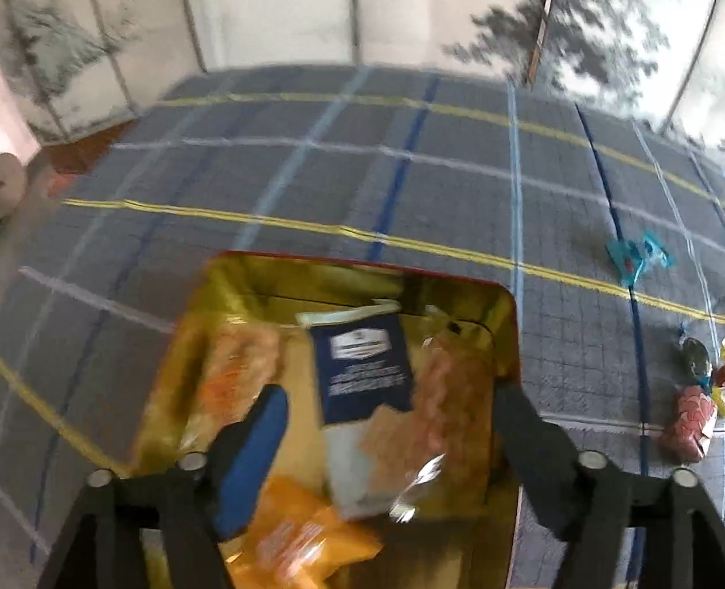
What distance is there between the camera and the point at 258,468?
8.2 centimetres

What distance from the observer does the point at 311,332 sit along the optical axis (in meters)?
0.203

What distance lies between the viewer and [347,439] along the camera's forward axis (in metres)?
0.169

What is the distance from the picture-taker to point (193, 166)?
33.5cm

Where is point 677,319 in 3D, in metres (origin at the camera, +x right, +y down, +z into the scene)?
(0.259, 0.021, 0.206)

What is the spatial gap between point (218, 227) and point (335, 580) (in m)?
0.270

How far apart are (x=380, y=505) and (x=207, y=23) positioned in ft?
3.932

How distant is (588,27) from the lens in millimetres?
554

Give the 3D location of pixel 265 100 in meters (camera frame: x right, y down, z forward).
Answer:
(-0.133, -0.255, 0.405)

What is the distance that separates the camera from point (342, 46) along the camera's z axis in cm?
82.9

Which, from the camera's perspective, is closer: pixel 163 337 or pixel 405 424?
pixel 405 424

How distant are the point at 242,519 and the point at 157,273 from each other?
0.815ft

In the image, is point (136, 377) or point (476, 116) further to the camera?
point (476, 116)

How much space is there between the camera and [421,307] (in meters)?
0.203

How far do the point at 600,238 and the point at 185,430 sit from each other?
1.124 feet

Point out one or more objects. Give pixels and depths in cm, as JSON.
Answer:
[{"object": "gold tin", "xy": [258, 287], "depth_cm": 21.7}, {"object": "dark blue cracker pack", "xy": [364, 367], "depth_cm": 18.8}, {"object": "pale packet", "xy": [241, 373], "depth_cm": 18.8}, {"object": "orange packet", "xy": [304, 545], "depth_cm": 13.0}]

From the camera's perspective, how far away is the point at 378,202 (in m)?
0.283

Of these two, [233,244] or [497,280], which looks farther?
[233,244]
